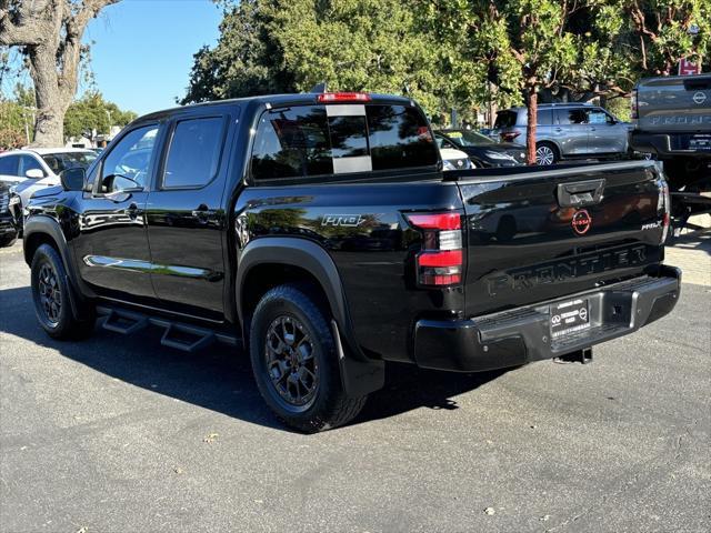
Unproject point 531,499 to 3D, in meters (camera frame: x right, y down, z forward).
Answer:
(0.82, 1.09, 3.54)

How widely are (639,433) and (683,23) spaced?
1312cm

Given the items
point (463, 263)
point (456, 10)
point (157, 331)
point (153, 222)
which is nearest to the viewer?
point (463, 263)

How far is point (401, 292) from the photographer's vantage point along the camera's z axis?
146 inches

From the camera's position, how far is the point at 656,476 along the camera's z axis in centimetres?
371

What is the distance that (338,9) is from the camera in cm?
3203

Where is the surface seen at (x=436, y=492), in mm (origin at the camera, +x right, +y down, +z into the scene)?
(388, 1089, 3646)

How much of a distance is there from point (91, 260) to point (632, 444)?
4.26 metres

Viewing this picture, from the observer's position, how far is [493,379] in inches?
207

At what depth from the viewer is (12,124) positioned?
239ft

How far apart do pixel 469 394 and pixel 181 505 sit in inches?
83.3

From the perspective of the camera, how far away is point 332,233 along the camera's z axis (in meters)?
4.00

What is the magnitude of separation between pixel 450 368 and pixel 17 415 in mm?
3009

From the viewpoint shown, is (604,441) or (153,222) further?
(153,222)

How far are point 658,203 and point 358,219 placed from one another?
194 centimetres

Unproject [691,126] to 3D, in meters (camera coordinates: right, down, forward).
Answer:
(4.26, -1.78, 9.60)

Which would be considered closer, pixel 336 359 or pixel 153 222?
pixel 336 359

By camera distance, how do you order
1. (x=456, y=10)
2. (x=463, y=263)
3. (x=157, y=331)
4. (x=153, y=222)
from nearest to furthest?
(x=463, y=263) → (x=153, y=222) → (x=157, y=331) → (x=456, y=10)

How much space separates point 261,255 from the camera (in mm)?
4375

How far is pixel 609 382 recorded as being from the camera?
16.8ft

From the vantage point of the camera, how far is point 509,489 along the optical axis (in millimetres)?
3648

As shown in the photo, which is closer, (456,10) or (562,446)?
(562,446)

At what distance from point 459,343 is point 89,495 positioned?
6.54 ft
